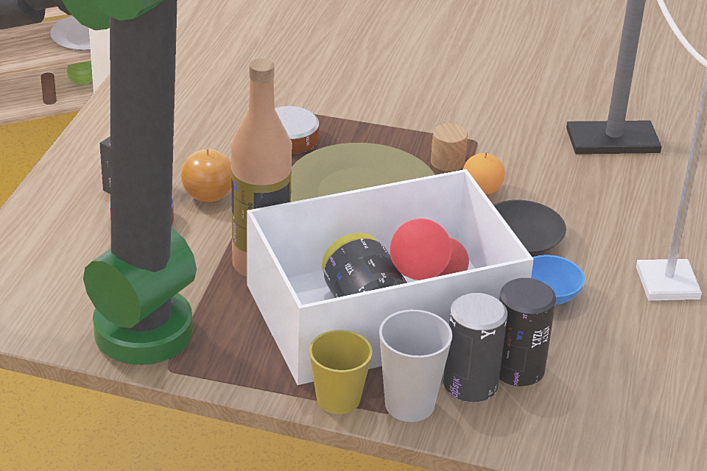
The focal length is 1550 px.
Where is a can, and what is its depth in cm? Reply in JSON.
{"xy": [526, 330], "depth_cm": 181.3}
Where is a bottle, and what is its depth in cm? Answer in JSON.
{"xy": [258, 159], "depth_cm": 190.1}
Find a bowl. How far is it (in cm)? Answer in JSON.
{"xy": [532, 224], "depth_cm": 212.7}
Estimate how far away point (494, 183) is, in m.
2.154
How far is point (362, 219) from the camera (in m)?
2.002
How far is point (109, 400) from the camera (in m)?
3.107
